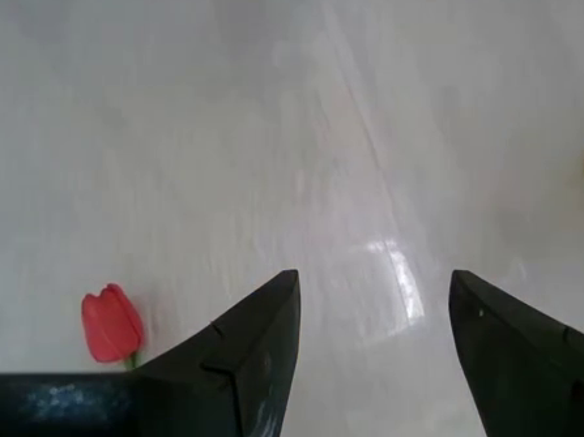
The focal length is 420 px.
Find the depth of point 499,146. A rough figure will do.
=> Depth: 13 inches.
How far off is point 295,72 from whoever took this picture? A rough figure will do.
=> That's 14 inches.
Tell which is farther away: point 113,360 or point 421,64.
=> I think point 421,64.
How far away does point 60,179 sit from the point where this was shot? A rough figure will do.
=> It's about 13 inches away.
